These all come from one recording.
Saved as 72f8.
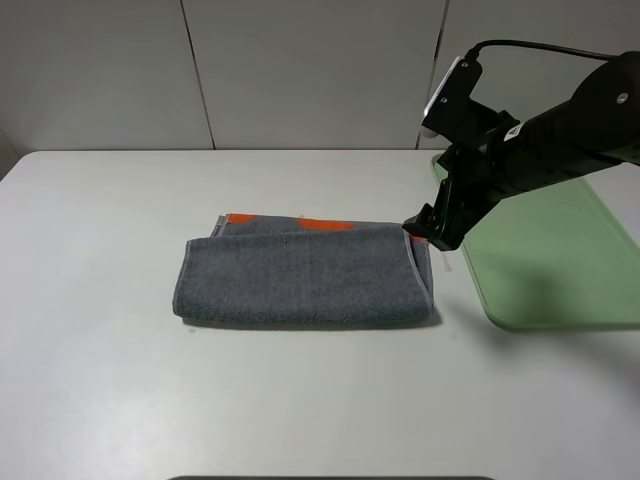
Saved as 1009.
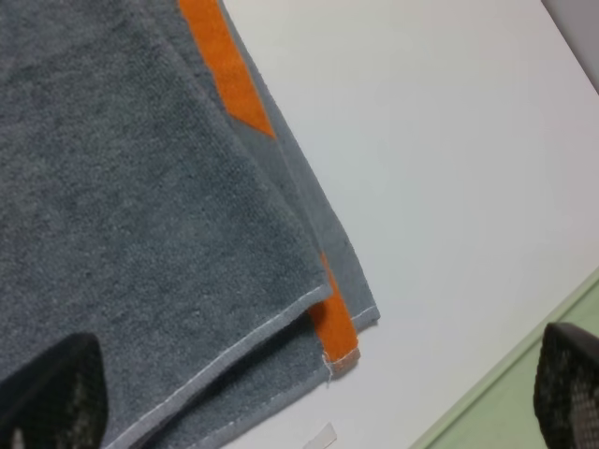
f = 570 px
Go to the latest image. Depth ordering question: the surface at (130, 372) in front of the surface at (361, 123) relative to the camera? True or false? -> True.
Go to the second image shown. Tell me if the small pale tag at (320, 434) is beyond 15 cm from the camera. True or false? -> True.
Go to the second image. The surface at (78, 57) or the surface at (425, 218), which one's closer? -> surface at (78, 57)
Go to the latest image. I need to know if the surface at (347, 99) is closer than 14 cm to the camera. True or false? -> False.
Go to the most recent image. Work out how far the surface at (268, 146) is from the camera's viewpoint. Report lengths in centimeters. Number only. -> 26.1
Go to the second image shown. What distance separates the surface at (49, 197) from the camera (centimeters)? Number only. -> 22.4
